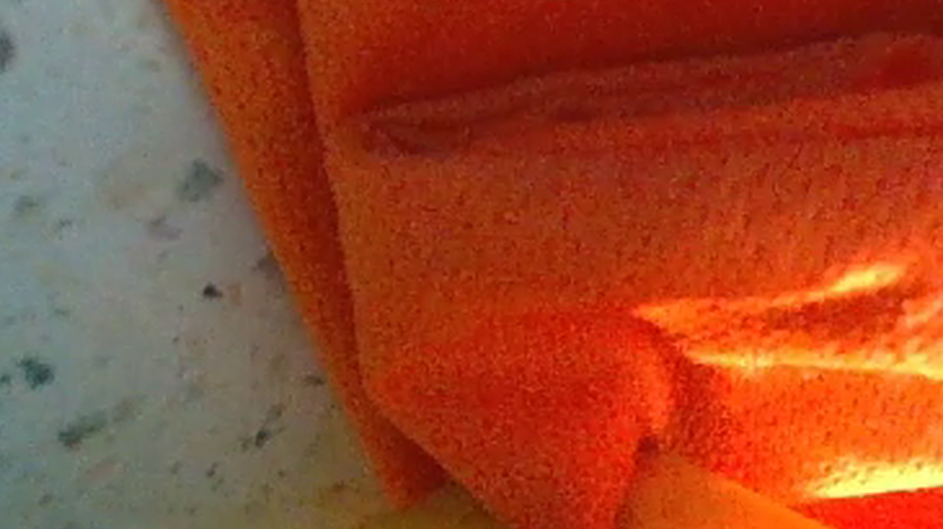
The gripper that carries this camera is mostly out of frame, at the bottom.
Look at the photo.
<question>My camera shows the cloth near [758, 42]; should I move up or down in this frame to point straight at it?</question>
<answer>Up</answer>
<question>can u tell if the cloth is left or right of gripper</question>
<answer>Right</answer>
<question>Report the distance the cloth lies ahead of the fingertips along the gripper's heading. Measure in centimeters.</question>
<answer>About 1.4 cm</answer>
